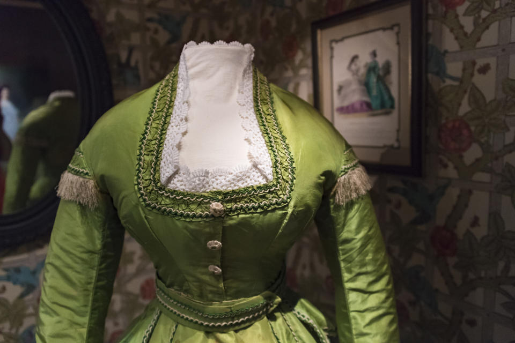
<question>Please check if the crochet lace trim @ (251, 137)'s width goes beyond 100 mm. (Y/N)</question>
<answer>Y</answer>
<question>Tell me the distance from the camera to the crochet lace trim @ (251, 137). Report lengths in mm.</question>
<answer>Maybe 805 mm.</answer>
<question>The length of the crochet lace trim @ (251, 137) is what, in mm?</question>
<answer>Roughly 234 mm.</answer>
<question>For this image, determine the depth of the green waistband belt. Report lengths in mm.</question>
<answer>837 mm from the camera.</answer>
